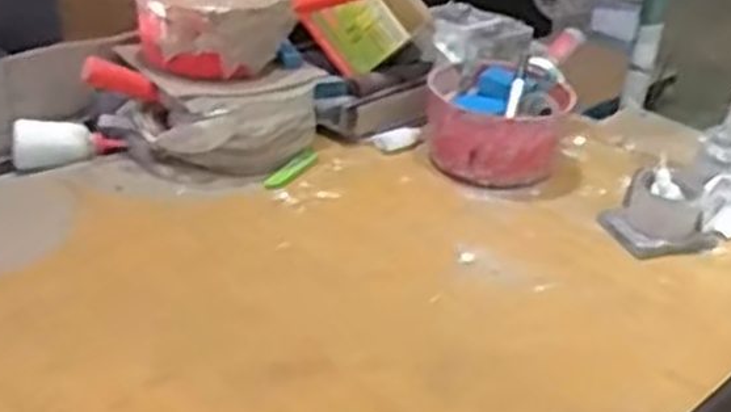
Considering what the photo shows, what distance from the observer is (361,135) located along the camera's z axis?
1393 millimetres

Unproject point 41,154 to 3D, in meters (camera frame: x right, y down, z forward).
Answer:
(-0.423, -0.067, 1.282)

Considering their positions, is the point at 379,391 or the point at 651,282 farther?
the point at 651,282

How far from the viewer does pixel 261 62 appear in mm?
1304

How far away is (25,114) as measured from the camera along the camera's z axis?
1.25 m

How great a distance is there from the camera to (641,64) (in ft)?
5.23

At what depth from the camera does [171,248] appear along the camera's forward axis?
3.505 ft

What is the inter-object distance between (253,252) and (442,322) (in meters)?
0.23

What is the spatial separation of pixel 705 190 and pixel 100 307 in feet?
2.44

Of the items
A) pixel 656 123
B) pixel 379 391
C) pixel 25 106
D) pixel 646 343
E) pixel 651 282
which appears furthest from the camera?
pixel 656 123

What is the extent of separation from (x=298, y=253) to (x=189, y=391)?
0.27 m

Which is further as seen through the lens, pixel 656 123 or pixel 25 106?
pixel 656 123

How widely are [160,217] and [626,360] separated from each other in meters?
0.54

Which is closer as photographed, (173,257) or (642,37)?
(173,257)

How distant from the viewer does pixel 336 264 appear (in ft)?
3.60

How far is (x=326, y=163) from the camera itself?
4.325ft

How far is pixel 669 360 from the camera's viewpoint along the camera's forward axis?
39.57 inches

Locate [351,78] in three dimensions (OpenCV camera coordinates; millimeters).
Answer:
(-20, -177, 1361)

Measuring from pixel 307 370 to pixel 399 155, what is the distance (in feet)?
1.64

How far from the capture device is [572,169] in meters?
1.37

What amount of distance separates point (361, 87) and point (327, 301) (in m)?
0.43

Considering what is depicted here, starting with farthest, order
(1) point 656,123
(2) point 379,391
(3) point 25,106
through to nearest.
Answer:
1. (1) point 656,123
2. (3) point 25,106
3. (2) point 379,391

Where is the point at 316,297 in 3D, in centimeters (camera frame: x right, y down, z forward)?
(-5.1, 9.7, 102.9)
